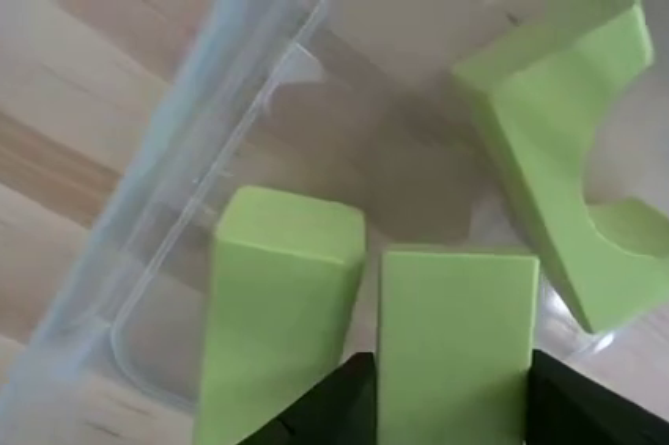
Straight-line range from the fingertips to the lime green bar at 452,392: 1.2 centimetres.
